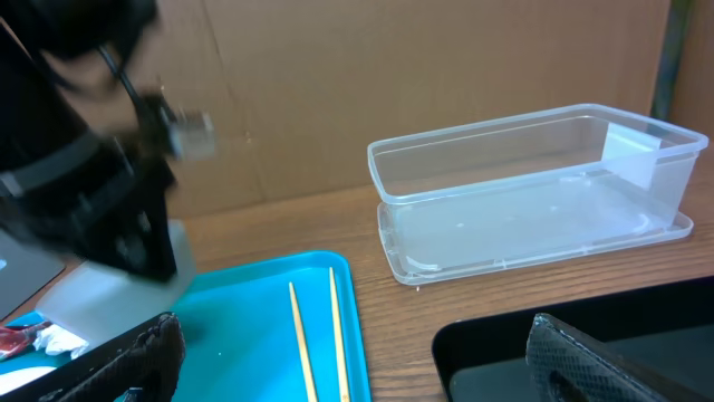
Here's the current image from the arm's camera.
Q: Please say distance from gripper finger tip until the black tray located at (645, 314). Answer in millimetres. Roughly is fine.
A: Around 290 mm
